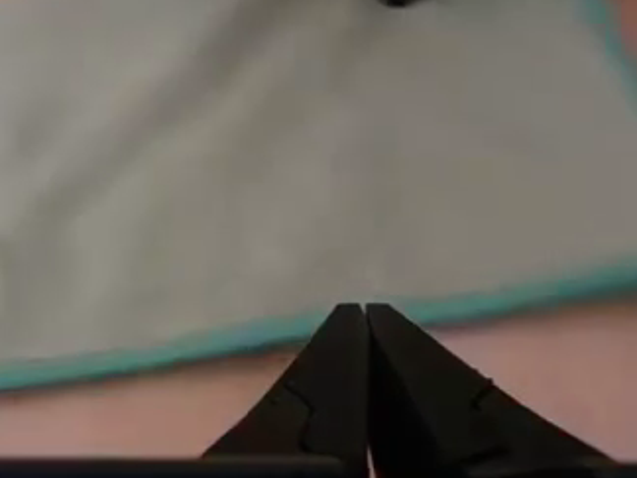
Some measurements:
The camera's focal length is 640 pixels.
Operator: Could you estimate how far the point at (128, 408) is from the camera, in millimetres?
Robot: Approx. 165 mm.
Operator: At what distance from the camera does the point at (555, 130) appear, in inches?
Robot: Approx. 7.5 in.
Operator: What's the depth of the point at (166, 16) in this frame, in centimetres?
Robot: Approx. 25.6 cm.
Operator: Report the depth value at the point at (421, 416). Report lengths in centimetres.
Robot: Approx. 6.9 cm.
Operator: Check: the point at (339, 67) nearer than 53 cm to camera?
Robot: Yes.
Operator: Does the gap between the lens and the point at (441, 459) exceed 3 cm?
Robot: Yes.
